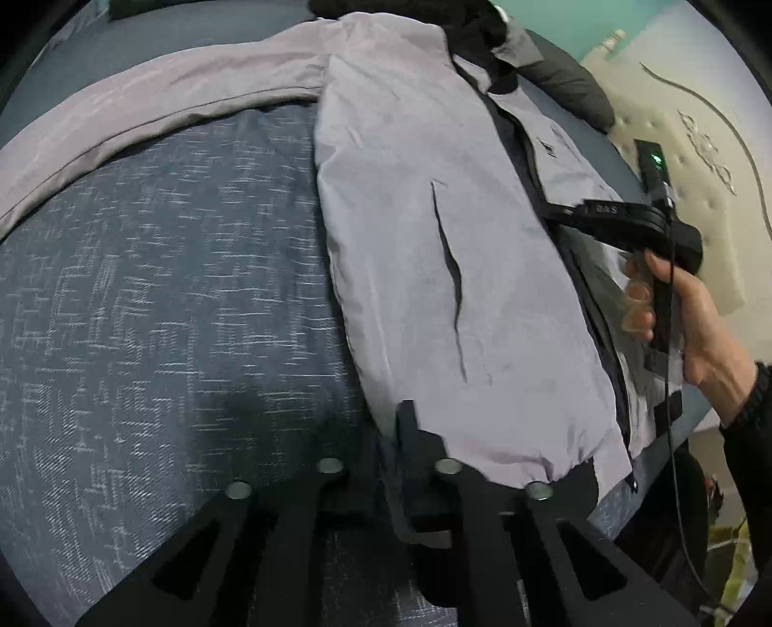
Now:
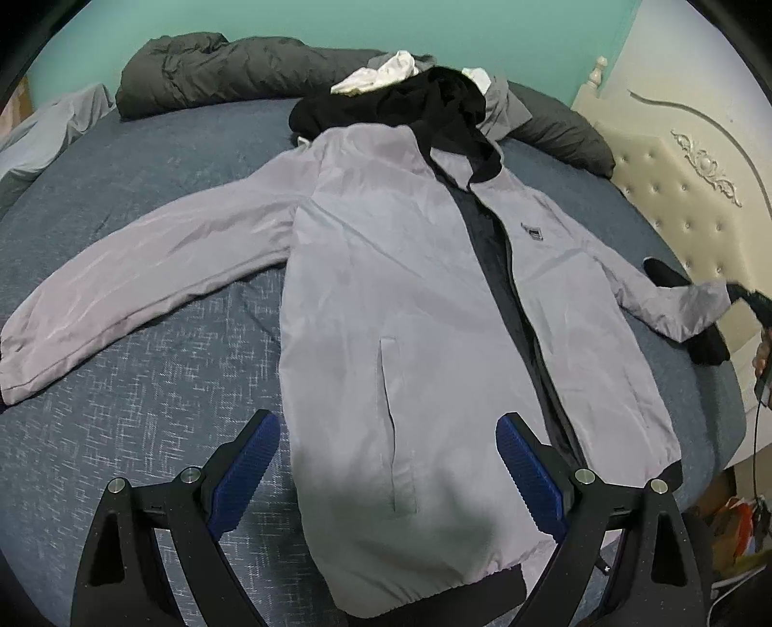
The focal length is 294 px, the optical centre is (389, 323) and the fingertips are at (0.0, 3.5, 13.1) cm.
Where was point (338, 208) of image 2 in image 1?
[371, 68]
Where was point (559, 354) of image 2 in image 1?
[583, 255]
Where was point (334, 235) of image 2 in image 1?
[371, 84]
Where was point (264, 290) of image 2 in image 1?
[284, 121]
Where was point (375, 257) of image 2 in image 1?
[414, 113]
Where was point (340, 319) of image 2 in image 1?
[386, 150]
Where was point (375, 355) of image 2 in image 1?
[427, 193]
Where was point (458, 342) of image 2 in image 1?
[500, 210]
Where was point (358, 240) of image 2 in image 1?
[395, 96]
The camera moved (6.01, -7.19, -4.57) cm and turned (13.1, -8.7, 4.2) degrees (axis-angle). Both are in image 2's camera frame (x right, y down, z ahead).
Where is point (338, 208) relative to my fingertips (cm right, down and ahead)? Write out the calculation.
In image 1: (371, 68)
Lens distortion: too large to triangulate
Estimated depth ≈ 32.0 cm
Right of the camera ≈ -6.0 cm
Down from the camera ≈ -13.4 cm
Offset = (right, down, depth) - fingertips = (-6.0, -13.4, 32.0) - (0.0, 3.5, 13.1) = (-6.0, -16.9, 18.9) cm
Between the fingers? no
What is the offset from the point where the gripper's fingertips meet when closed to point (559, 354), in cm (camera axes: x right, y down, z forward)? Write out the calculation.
In image 1: (583, 255)
Lens distortion: too large to triangulate
Estimated depth ≈ 29.3 cm
Right of the camera ≈ 19.3 cm
Down from the camera ≈ 3.6 cm
Offset = (right, down, depth) - fingertips = (19.3, 3.6, 29.3) - (0.0, 3.5, 13.1) = (19.3, 0.1, 16.2) cm
Between the fingers? no
